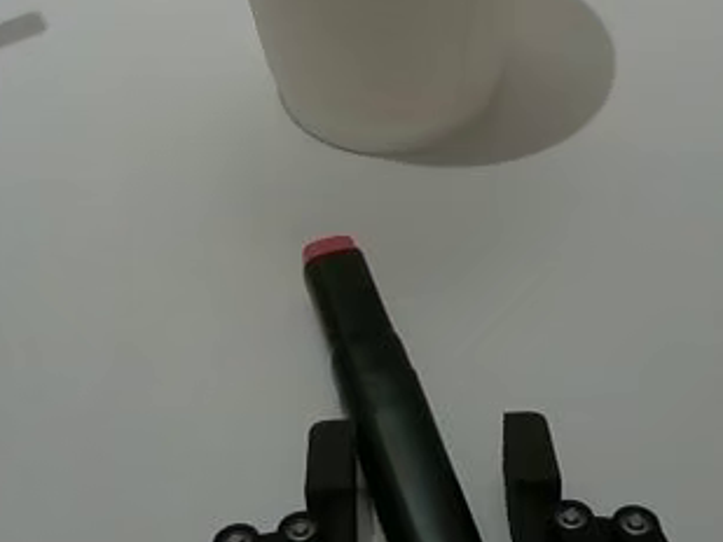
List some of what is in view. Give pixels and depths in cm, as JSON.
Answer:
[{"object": "pen", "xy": [380, 391], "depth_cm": 19.2}]

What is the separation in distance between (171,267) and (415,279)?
0.061 m

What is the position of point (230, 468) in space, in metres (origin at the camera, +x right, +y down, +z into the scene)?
(-0.027, 0.041, 0.201)

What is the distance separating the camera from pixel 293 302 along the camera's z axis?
22.8cm

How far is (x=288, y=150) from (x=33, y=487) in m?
0.109

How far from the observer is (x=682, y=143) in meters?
0.254

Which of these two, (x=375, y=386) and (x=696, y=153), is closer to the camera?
(x=375, y=386)

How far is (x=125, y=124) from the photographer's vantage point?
0.265 meters

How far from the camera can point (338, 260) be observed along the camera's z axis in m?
0.216

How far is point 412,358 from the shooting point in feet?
0.713

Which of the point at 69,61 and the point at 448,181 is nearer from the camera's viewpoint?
the point at 448,181

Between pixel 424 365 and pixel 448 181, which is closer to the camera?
pixel 424 365

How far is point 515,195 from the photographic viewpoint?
246 mm

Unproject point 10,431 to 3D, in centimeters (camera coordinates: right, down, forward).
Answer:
(-7.7, 3.5, 20.9)

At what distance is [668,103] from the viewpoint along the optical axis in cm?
26.3

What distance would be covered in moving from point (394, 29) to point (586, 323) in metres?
0.085

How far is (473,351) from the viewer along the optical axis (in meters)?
0.218

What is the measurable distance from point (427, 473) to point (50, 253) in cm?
11.6
